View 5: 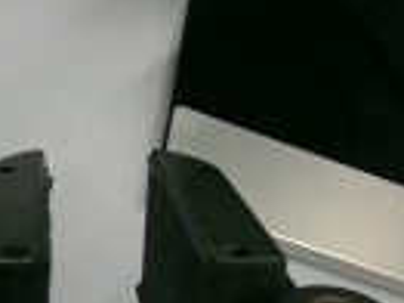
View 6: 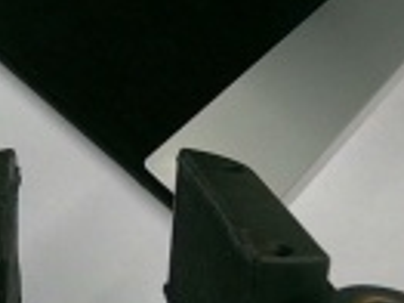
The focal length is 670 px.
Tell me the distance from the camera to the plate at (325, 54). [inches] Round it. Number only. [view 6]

8

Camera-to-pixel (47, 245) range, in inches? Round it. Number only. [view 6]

6

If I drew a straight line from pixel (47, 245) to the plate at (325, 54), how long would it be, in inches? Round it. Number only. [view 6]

4

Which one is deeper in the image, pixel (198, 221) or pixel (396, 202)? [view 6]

pixel (396, 202)

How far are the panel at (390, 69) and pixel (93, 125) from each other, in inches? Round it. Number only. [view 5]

4

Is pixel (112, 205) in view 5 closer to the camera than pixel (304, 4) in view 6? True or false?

true

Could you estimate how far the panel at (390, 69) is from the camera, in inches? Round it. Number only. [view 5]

9

